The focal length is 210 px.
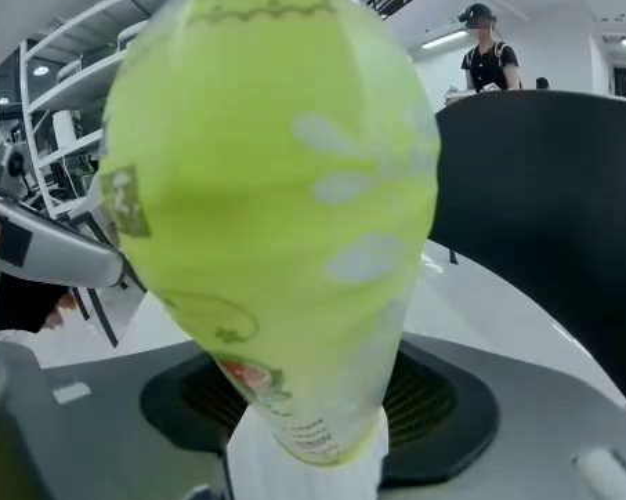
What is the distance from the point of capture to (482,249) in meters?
0.16

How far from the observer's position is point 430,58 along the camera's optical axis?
10.137 ft

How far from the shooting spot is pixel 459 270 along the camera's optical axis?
3.427 ft

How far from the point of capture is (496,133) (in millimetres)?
139

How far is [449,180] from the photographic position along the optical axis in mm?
189

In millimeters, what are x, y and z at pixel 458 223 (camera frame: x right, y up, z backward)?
(145, 24, -183)

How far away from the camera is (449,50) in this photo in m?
2.62

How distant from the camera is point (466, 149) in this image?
16.9 cm

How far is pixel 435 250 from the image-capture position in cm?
122.9

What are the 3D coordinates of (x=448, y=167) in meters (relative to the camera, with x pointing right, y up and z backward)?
(0.146, 0.086, -0.190)

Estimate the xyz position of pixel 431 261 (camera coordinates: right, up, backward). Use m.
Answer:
(0.709, -0.081, -1.154)

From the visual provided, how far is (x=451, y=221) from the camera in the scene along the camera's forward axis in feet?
0.62
